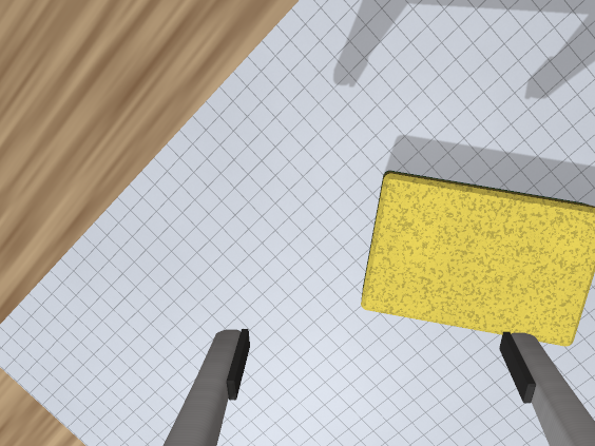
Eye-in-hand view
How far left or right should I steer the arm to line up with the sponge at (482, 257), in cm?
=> 4.9 to the right
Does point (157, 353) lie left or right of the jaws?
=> left
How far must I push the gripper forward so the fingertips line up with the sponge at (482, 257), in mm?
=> 71
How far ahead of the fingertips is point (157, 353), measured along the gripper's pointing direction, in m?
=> 0.090
